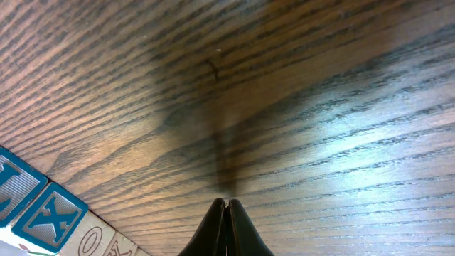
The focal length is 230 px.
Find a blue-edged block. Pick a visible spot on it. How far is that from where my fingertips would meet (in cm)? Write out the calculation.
Where the fingertips would meet: at (225, 211), depth ≈ 9.5 cm
Blue-edged block: at (47, 222), depth ≈ 12.9 cm
Forward = object depth - fingertip depth = 12.9 - 9.5 = 3.4 cm
Right of the fingertips ≈ -10.0 cm
Down from the fingertips ≈ 1.9 cm
Straight-line distance = √(forward² + right² + down²) = √(3.4² + (-10.0)² + 1.9²) = 10.7 cm
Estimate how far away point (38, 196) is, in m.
0.127
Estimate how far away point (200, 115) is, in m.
0.073
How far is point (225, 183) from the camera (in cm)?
9.6
